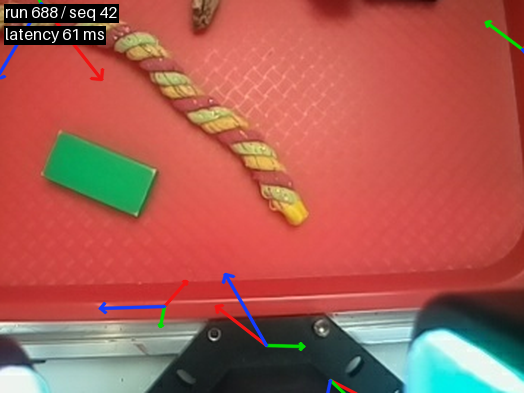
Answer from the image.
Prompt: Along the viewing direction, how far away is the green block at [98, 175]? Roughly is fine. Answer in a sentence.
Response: The camera depth at the green block at [98, 175] is 266 mm.

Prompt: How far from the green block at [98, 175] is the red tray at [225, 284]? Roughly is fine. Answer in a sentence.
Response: In the real scene, the red tray at [225, 284] and the green block at [98, 175] are separated by 95 mm, point to point.

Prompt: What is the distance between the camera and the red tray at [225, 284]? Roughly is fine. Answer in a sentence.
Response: The depth of the red tray at [225, 284] is 281 mm.

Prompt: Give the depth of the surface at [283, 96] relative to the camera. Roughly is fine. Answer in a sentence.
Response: The surface at [283, 96] is at a depth of 290 mm.

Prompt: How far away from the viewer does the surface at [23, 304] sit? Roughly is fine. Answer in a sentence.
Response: The distance from the camera to the surface at [23, 304] is 262 mm.

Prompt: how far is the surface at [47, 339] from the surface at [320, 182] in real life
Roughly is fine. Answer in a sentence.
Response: distance from the surface at [320, 182] to the surface at [47, 339] is roughly 183 mm

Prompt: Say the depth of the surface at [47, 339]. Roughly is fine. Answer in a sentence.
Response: Measured from the camera, the surface at [47, 339] is 273 mm away.

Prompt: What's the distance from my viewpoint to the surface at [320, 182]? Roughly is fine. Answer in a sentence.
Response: The distance from the camera to the surface at [320, 182] is 289 mm.

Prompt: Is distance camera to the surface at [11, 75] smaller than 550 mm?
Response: yes

